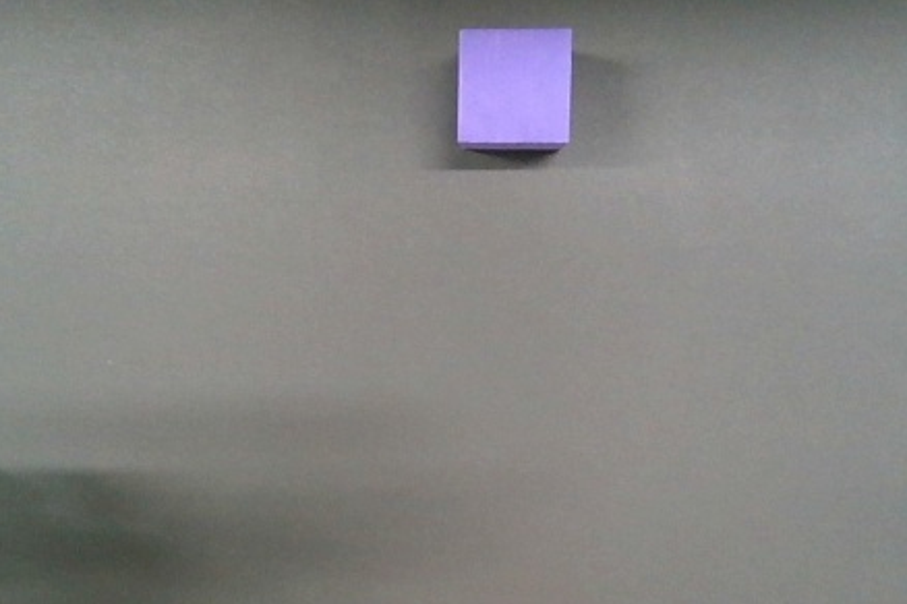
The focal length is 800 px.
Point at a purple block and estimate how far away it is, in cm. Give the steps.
Position in the image: (514, 71)
Opposite edges: (515, 29), (515, 149)
Size in pixels = 149 - 29 = 120 px
Real size ≈ 6.3 cm
Distance from the camera = focal length · real size / size in pixels = 800 · 6.3 / 120 = 42.0 cm
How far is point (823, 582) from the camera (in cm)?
53.6
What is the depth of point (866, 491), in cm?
52.3
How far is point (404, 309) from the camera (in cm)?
51.9
